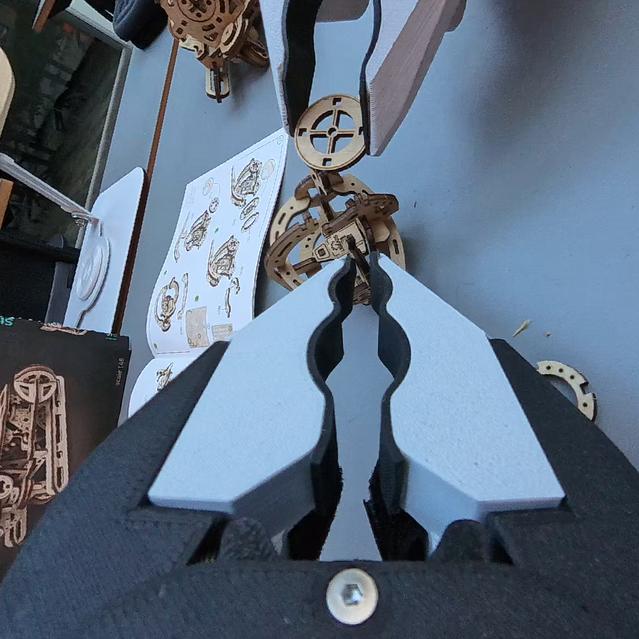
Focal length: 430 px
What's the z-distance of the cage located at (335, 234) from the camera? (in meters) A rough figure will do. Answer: 0.15 meters
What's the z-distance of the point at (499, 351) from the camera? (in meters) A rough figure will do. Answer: 0.09 meters
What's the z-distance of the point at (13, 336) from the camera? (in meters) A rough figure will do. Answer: 0.34 meters
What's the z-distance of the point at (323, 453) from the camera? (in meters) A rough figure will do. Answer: 0.07 meters
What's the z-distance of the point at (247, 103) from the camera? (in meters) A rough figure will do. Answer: 0.33 meters
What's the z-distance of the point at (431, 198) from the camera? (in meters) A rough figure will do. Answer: 0.18 meters
